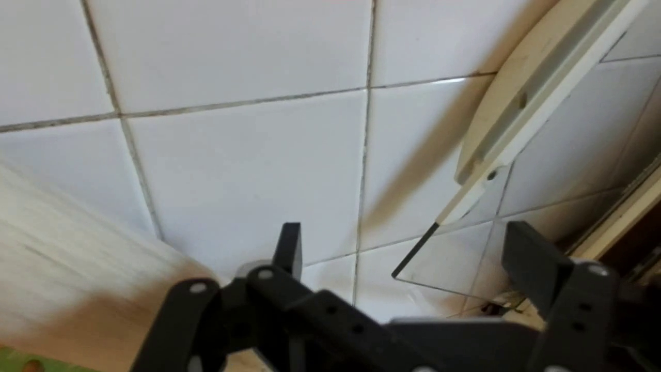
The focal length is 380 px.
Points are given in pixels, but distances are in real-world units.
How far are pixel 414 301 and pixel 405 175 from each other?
0.128 metres

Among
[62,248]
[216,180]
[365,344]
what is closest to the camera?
[365,344]

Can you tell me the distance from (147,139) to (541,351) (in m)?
0.158

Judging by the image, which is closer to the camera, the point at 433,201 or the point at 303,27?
the point at 303,27

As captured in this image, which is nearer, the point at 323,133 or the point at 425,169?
the point at 323,133

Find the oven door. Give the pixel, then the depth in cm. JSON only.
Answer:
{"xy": [449, 259], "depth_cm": 28.7}

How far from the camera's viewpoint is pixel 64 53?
13.5 centimetres

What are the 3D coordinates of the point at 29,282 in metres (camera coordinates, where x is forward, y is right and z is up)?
(0.125, -0.100, -0.031)

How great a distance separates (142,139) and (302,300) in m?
0.110

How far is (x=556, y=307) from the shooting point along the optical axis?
0.301 feet

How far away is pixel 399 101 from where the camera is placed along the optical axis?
19.5 centimetres

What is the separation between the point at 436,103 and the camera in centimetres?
20.3

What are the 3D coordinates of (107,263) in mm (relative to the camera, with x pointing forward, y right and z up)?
(138, -82, -27)

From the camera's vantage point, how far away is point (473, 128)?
0.209 meters

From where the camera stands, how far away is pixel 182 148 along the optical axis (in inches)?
6.65

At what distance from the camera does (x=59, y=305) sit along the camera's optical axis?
0.429 feet

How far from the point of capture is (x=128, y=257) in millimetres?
143

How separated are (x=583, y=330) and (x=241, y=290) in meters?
0.088
